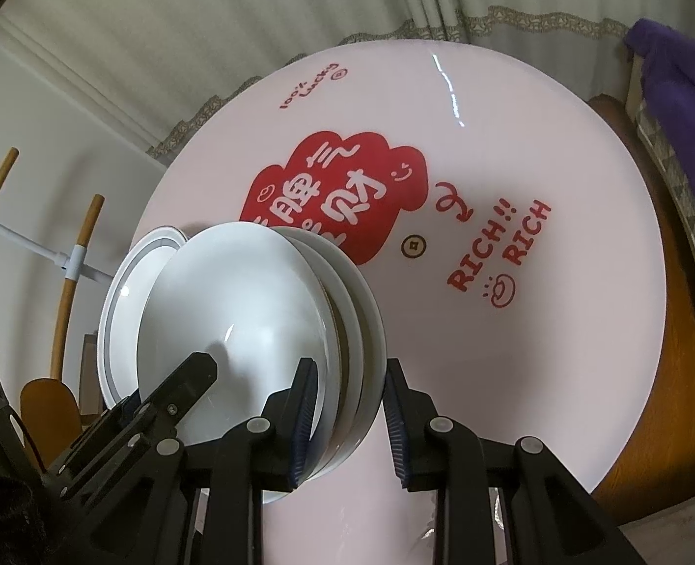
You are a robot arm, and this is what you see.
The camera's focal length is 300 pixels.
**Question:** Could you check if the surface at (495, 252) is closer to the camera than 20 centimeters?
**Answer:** yes

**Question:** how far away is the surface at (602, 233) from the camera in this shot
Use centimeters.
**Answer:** 12.7 centimeters.

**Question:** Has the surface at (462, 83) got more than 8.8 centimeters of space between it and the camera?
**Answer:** yes

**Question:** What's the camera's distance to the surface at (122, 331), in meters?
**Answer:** The surface at (122, 331) sits about 0.263 meters away.

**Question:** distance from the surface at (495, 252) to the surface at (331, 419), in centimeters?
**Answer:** 12.1 centimeters or so.

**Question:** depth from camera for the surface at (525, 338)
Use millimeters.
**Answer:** Depth: 131 millimeters.

